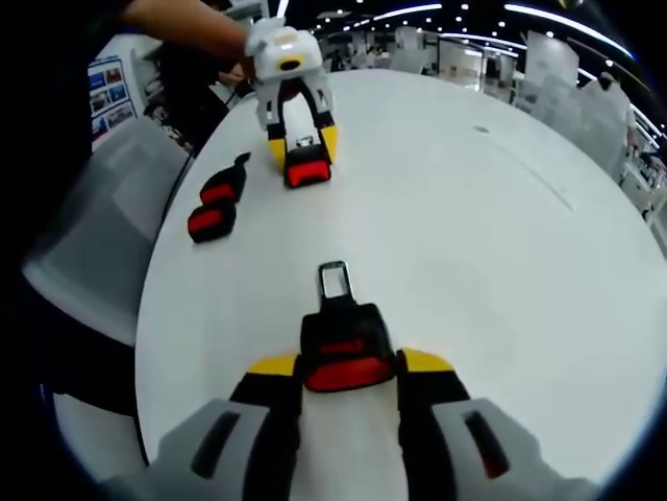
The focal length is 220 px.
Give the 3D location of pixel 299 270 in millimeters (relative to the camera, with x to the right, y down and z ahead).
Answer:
(-33, 11, 173)

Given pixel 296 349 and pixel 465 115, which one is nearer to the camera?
pixel 296 349

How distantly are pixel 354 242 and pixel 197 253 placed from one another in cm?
16.8

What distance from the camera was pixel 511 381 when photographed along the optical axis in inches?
3.85

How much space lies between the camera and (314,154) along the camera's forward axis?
0.758 ft

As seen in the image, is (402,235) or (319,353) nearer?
(319,353)

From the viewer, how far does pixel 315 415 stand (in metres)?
0.11

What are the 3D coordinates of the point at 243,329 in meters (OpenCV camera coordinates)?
(-0.073, 0.054, 0.147)

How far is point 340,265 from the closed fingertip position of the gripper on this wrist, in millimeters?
68

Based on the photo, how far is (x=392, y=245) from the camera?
0.18 m

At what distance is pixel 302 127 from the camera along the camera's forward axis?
38.2cm

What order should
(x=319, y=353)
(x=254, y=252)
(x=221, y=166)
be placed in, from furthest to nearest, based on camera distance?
(x=221, y=166) > (x=254, y=252) > (x=319, y=353)

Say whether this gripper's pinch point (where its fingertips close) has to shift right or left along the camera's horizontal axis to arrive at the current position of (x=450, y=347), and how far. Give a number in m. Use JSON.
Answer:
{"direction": "right", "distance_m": 0.068}

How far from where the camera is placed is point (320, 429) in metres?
0.10

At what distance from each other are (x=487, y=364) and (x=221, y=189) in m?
0.30

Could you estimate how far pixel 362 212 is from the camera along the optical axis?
0.676 ft

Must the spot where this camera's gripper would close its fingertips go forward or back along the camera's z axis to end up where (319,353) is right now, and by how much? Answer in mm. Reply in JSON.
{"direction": "back", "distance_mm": 20}

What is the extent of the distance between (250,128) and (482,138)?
51.8 cm

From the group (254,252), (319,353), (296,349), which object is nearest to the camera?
(319,353)

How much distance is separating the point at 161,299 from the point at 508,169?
18.80 inches

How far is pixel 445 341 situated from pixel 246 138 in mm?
505

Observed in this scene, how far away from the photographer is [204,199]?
8.75 inches

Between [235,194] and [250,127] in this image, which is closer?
[235,194]

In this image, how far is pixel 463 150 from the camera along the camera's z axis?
0.28 metres

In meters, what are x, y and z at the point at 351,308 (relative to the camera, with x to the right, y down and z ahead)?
(0.006, 0.031, 0.129)

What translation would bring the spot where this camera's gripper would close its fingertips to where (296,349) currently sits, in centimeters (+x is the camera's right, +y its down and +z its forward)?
(-3.4, 0.0, 1.0)

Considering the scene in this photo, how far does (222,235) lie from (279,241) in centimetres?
6.7
